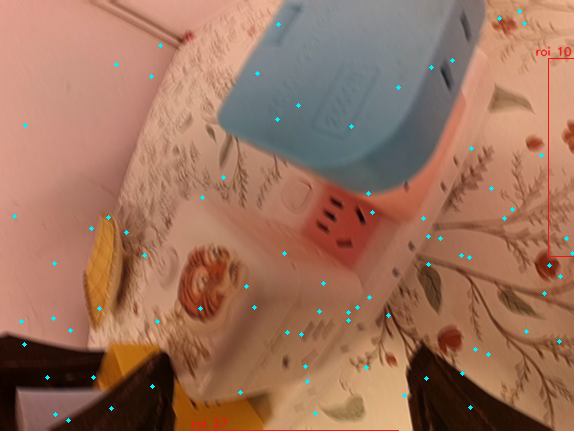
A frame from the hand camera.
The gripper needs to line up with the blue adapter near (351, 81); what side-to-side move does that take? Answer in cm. Something like 1.0 cm to the right.
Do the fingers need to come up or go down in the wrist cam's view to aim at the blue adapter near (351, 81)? Move up in the image.
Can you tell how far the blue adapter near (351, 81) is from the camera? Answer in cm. Roughly 5.2 cm from the viewpoint.
